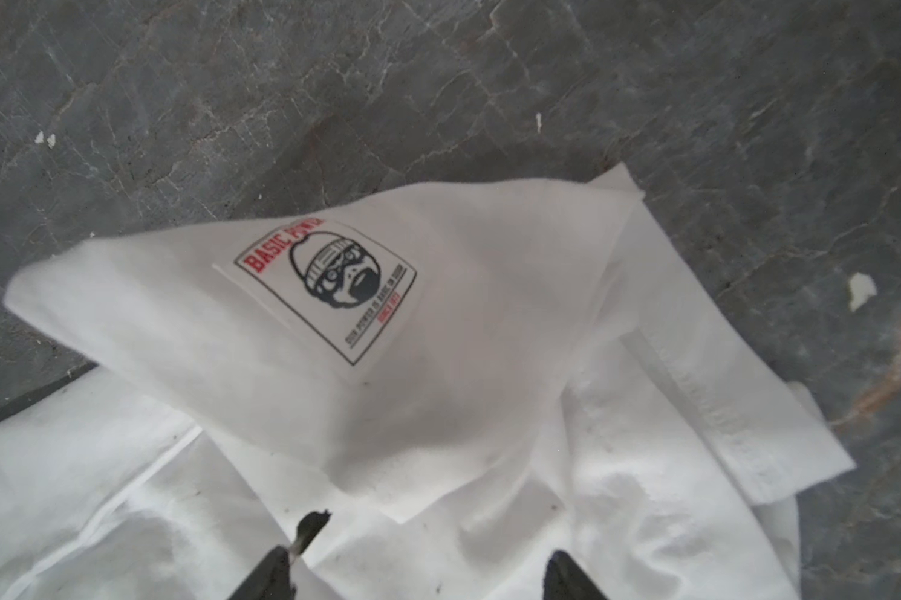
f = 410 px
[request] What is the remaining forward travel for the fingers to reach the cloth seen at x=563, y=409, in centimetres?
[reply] 5.4 centimetres
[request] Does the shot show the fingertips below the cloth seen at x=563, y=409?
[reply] yes
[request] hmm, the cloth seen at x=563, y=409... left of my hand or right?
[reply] right
